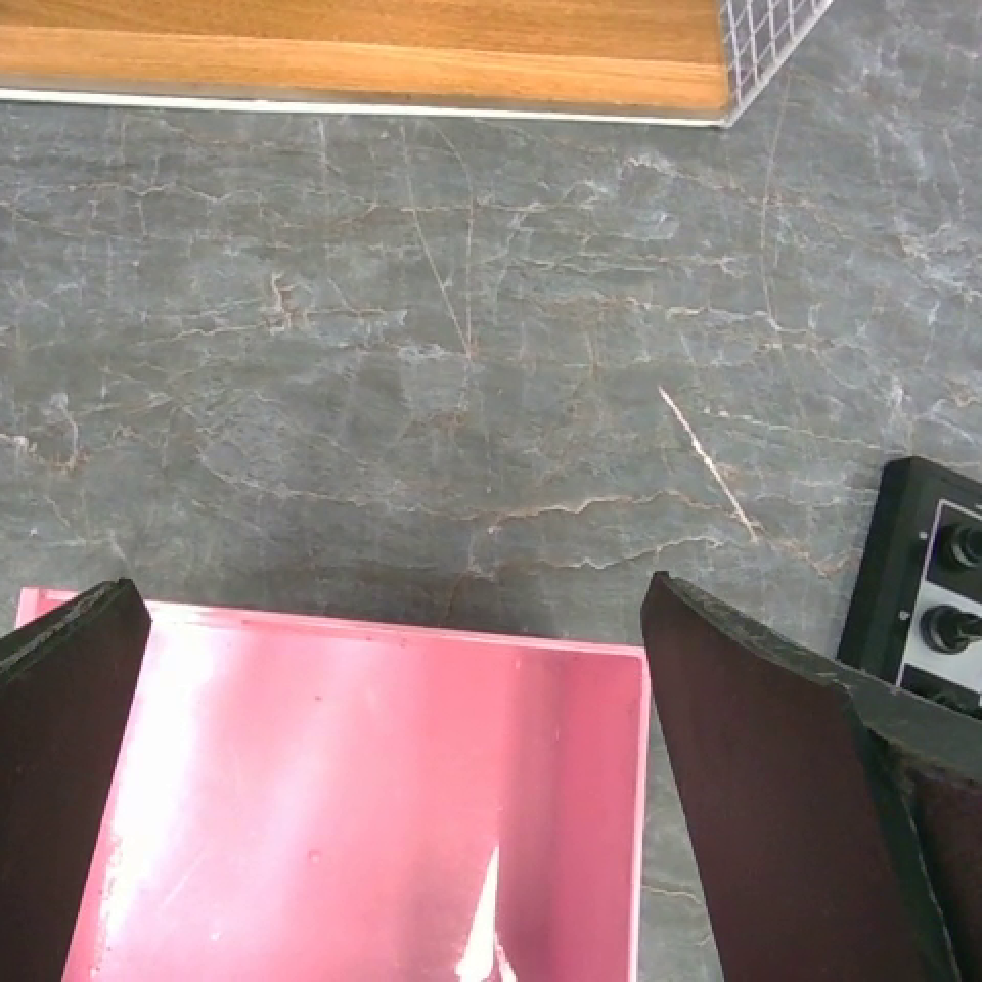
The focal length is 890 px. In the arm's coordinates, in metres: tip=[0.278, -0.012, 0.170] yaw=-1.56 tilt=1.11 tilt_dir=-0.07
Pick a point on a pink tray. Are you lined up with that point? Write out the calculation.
Pink tray: pixel (373, 827)
Where the gripper would land if lowered straight down: (326, 650)
Offset right in the image ≈ 0.016 m
Offset up in the image ≈ -0.057 m
Image right, in the arm's axes = (cos(yaw), sin(yaw)) = (cos(-1.56), sin(-1.56)) = (0.011, -1.000)
Image up, in the arm's axes = (-sin(yaw), cos(yaw)) = (1.000, 0.011)
Move = offset right * image right + offset up * image up = 0.016 * (0.011, -1.000) + (-0.057) * (1.000, 0.011) = (-0.057, -0.017) m
Goal = tip + move = (0.278, -0.012) + (-0.057, -0.017) = (0.221, -0.029) m
Distance to move = sqrt((-0.057)^2 + (-0.017)^2) = 0.059 m
Lined up (within 0.02 m)? 0.059 >= 0.02, so no
